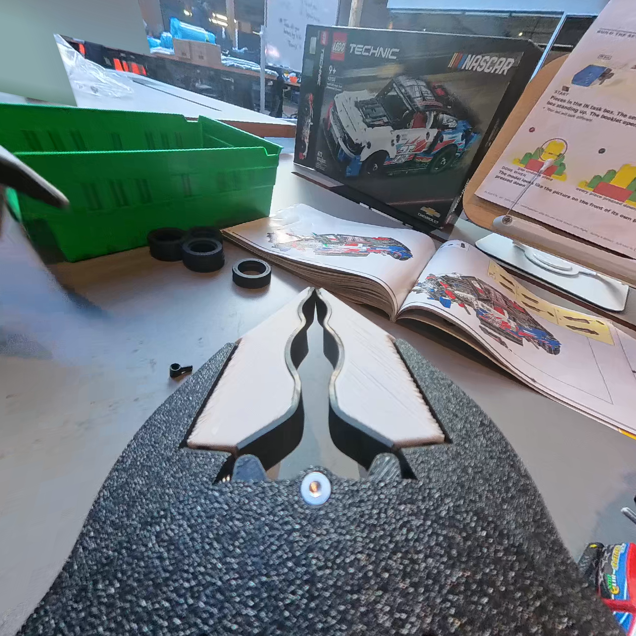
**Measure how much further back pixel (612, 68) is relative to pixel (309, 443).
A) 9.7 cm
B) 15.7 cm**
B

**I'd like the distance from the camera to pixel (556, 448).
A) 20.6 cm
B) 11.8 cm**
A

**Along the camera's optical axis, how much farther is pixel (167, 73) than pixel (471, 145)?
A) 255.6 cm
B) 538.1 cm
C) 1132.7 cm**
A

